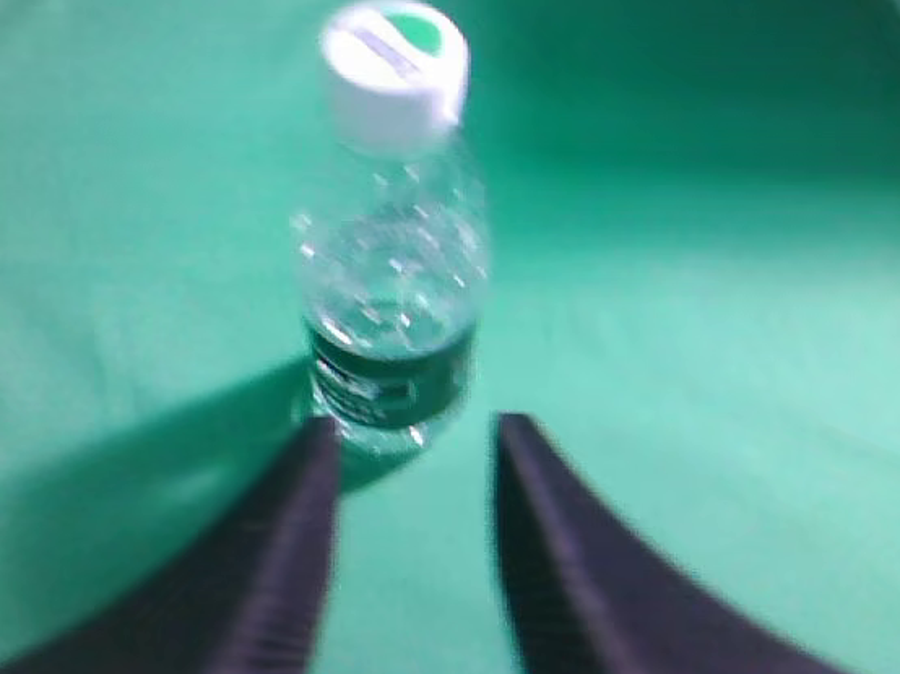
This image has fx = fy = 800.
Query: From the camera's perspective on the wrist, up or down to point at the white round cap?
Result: Up
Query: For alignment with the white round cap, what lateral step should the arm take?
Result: Left 0.2 inches
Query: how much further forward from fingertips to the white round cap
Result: ~3.2 inches
